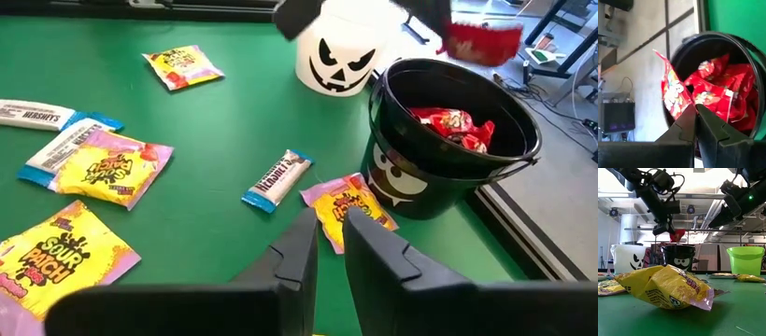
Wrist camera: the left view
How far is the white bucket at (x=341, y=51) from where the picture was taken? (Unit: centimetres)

approximately 38.8 centimetres

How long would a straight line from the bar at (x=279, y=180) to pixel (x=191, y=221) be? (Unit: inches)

approximately 3.7 inches

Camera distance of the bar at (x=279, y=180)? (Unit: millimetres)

approximately 315 millimetres

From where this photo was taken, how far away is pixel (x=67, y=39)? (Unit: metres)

approximately 0.406 metres

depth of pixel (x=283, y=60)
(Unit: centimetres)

approximately 48.6 centimetres

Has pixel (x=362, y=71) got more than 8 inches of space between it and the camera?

yep

